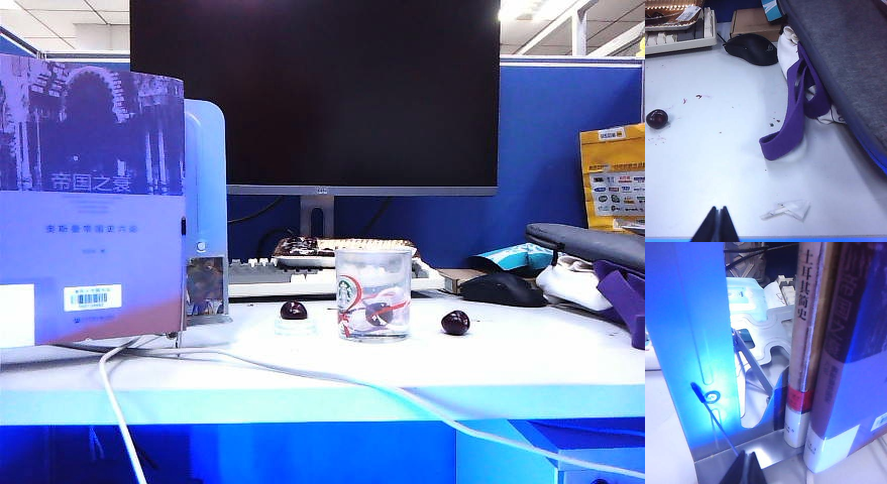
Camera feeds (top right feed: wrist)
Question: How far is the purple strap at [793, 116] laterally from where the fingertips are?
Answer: right: 63mm

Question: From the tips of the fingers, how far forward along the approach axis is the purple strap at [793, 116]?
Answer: 161mm

